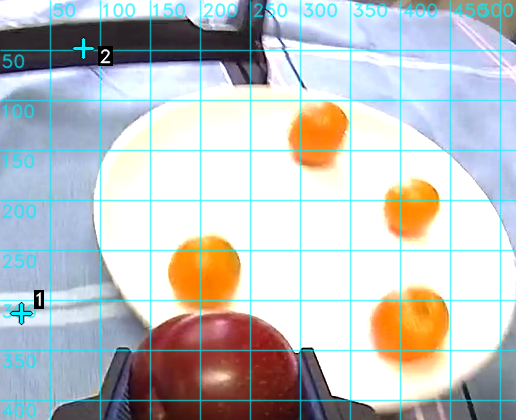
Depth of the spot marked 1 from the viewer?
Approx. 236 millimeters

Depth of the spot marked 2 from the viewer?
Approx. 371 millimeters

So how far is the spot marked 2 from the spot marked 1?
Approx. 233 millimeters

